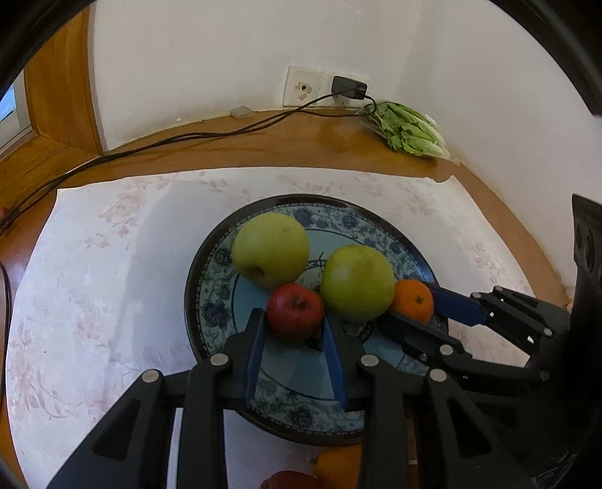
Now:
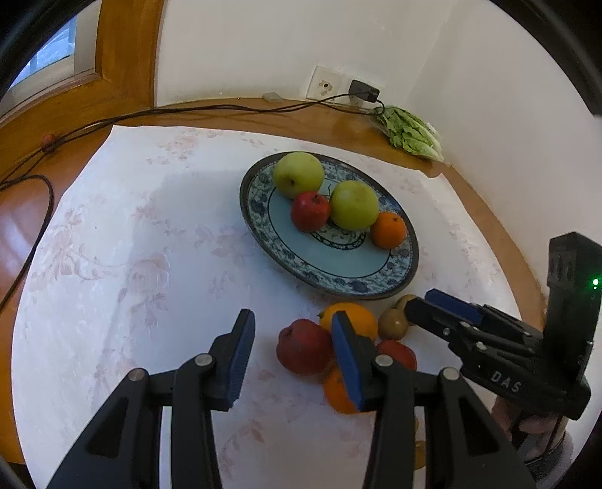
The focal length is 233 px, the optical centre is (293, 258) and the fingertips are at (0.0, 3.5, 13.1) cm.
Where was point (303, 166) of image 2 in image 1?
[273, 244]
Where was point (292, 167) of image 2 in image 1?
[256, 248]
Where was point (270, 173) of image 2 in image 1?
[231, 249]
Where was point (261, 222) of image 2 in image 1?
[223, 341]
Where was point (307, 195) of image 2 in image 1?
[286, 289]
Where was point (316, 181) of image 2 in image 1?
[296, 262]
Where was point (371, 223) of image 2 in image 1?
[385, 307]
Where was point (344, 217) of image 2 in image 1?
[345, 306]
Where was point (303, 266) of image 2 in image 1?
[290, 401]
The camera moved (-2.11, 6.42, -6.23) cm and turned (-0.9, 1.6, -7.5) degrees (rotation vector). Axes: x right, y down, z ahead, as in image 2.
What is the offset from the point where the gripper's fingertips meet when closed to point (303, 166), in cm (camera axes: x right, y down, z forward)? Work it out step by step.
Same point in image 1: (273, 244)
Lens distortion: too large to triangulate
Depth by eye ≈ 18.1 cm
Right of the camera ≈ 0.8 cm
Down from the camera ≈ -7.6 cm
Offset = (right, down, depth) − fingertips = (0.8, -7.6, 18.1) − (0.0, 3.5, 13.1) = (0.8, -11.1, 5.0) cm
Would the fingertips close on that exact spot? no
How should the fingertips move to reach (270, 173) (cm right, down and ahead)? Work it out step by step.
Same point in image 1: (231, 249)
Lens distortion: small
Corrected for the turn = (231, 249) rotated by (0.9, -1.6, 7.5) degrees = (226, 237)
Disparity in y = 237 − 173 = 64 px
Pixels from centre = 237 − 258 = -21 px
Depth = (focal length × move down − pixels from centre × move ahead) / disparity = (233 × 6.42 − (-21) × (-6.23)) / 64 = (1495.86 − 130.83) / 64 = 1365.03 / 64 = 21.3 cm
Right of the camera ≈ -2.2 cm
Down from the camera ≈ -8.1 cm
Offset = (right, down, depth) − fingertips = (-2.2, -8.1, 21.3) − (0.0, 3.5, 13.1) = (-2.2, -11.6, 8.2) cm
Would the fingertips close on that exact spot? no
